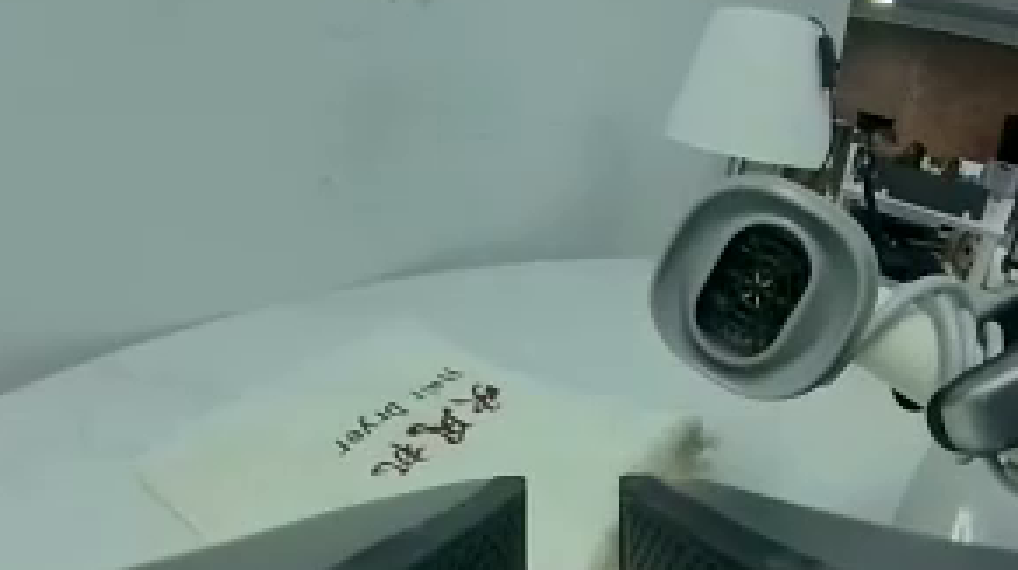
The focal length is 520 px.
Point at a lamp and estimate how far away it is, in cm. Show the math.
Position in the image: (753, 99)
Edge pixels: (691, 72), (828, 99)
Size in the image = √((828 − 691)² + (99 − 72)²) = 140 px
Physical size ≈ 16.0 cm
Distance from the camera = focal length × physical size / size in the image = 520 × 16.0 / 140 = 59.4 cm
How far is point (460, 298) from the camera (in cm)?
56.6
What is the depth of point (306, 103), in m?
0.45
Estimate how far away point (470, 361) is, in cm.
36.5
